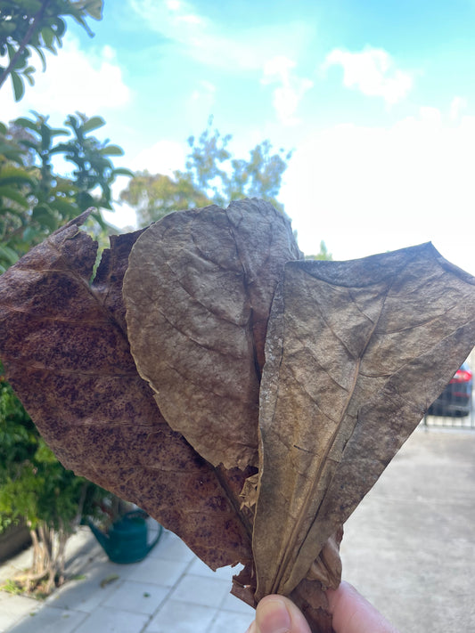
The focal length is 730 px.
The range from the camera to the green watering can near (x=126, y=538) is 3.1 m.
